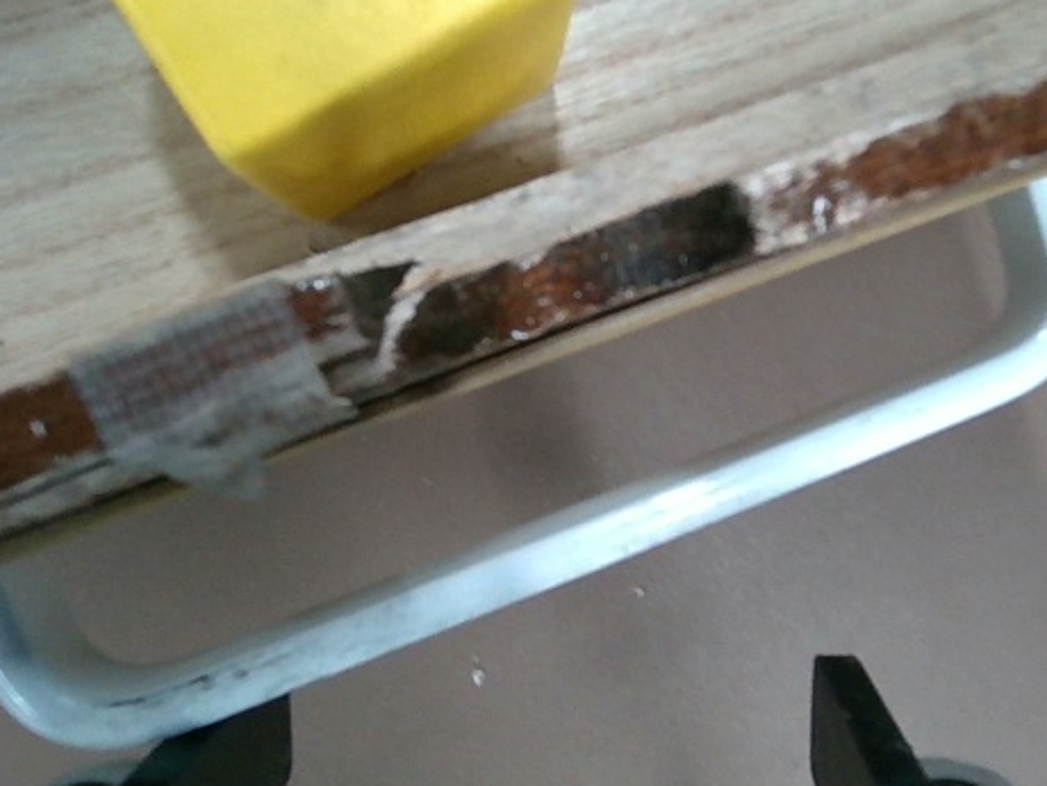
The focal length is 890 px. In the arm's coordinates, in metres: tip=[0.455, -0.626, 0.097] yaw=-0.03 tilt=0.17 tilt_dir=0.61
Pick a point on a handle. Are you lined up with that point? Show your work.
Handle: at (556, 541)
Spot straight below the gripper: (528, 580)
Gap right in the picture ≈ -0.001 m
Gap up in the picture ≈ 0.037 m
Picture right, in the arm's axes = (cos(yaw), sin(yaw)) = (cos(-0.03), sin(-0.03)) = (1.000, -0.030)
Picture up, in the arm's axes = (-sin(yaw), cos(yaw)) = (0.030, 1.000)
Move = gap right × picture right + gap up × picture up = -0.001 × (1.000, -0.030) + 0.037 × (0.030, 1.000) = (0.000, 0.037) m
Goal = tip + move = (0.455, -0.626) + (0.000, 0.037) = (0.455, -0.589) m
Distance to move = √(0.000² + 0.037²) = 0.037 m
Lined up (within 0.02 m)? 0.037 ≥ 0.02, so no
